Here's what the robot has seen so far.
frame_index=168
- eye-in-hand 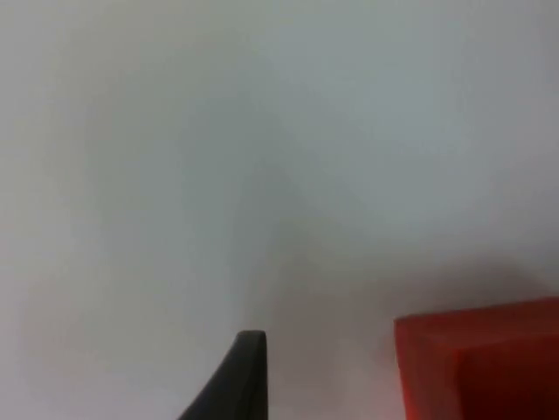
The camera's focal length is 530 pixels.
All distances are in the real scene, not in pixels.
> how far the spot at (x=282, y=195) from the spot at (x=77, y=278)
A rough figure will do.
approximately 6 centimetres
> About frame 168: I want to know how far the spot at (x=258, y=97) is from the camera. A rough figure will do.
approximately 15 centimetres
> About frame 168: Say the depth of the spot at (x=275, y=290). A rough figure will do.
approximately 15 centimetres
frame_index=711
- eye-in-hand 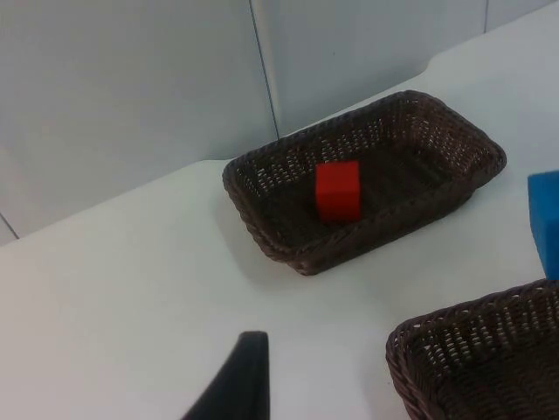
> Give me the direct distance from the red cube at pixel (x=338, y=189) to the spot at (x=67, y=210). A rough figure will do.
approximately 39 centimetres
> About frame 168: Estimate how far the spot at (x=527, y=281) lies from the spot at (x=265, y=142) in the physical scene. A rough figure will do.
approximately 8 centimetres
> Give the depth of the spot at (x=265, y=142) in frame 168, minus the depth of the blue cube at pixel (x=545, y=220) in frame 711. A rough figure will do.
-18 centimetres
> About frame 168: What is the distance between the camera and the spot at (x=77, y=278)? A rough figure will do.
approximately 15 centimetres
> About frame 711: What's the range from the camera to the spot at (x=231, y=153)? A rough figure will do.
approximately 81 centimetres
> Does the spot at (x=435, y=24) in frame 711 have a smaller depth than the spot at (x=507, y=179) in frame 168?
no
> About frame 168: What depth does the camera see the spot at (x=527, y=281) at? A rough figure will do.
approximately 15 centimetres
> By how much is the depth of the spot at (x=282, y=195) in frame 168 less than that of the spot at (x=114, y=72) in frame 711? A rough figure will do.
51 centimetres
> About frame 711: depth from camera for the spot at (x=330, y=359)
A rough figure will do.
approximately 53 centimetres
